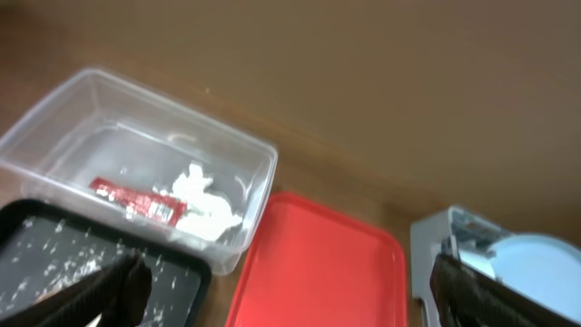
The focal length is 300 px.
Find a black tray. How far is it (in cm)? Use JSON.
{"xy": [57, 245], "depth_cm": 38.6}
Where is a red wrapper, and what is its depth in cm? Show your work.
Location: (162, 208)
Edges: (91, 183), (182, 214)
Size in pixels = √((182 - 91)² + (214 - 183)²) = 96 px
Actual size ≈ 13.7 cm
Distance = focal length × actual size / size in pixels = 300 × 13.7 / 96 = 42.8 cm
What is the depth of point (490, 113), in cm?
54.2
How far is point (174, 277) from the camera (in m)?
0.418
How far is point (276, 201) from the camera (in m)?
0.543
